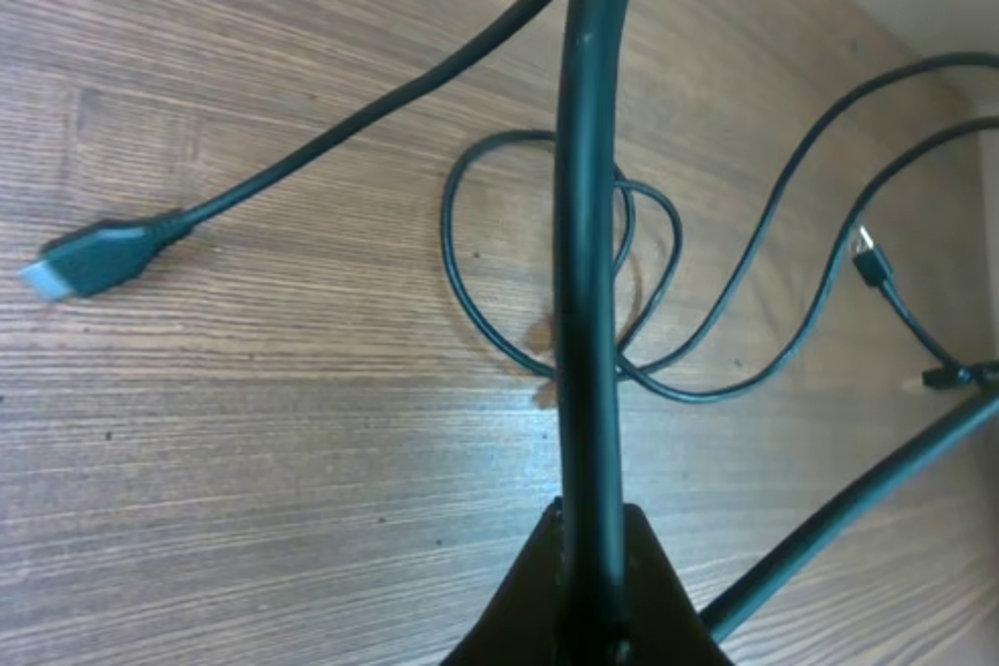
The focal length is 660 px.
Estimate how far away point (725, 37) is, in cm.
50.2
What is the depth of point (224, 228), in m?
0.259
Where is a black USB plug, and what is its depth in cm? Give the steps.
Pixel: (94, 258)
Edge pixels: (95, 225), (119, 283)
Size in the image = √((119 − 95)² + (283 − 225)²) = 63 px
True size ≈ 2.1 cm
Distance from the camera = focal length × true size / size in the image = 660 × 2.1 / 63 = 22.0 cm
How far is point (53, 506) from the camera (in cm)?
21.7
